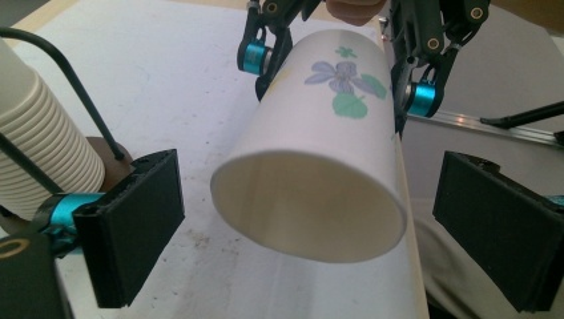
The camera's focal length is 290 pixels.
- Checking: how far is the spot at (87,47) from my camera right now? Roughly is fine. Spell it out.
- Forty centimetres.
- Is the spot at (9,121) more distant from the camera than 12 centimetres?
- Yes.
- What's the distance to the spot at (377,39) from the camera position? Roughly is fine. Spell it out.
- Forty-six centimetres.
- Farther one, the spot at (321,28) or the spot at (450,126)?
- The spot at (450,126).
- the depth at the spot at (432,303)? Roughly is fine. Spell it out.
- Thirty-seven centimetres.
